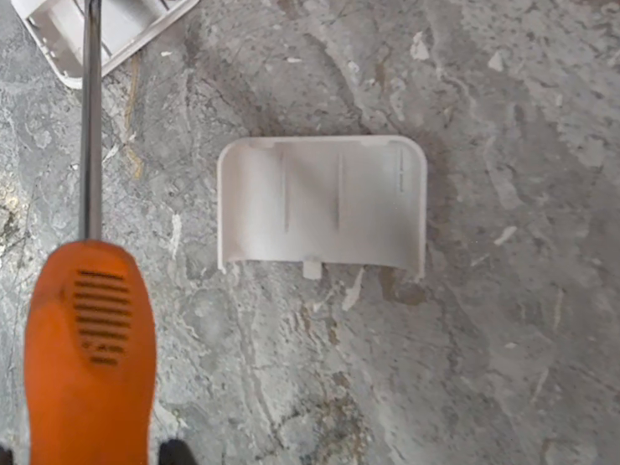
Q1. Estimate the camera's range to pixel (489,319). Report lengths in centimeters.
A1. That's 19.7 centimeters.

Q2. am i right that pixel (250,173) is further from camera than pixel (586,391)
A2. nope

Q3. How much distance lies between pixel (255,312) and pixel (586,391), point to point (centimeters)?
A3. It's about 8.9 centimeters.

Q4. What's the z-distance of pixel (255,312) from the camera (centimeters)?
A4. Roughly 18.9 centimeters from the viewpoint.

Q5. Does pixel (613,443) or pixel (307,192) sit farther from the camera?
A5. pixel (613,443)

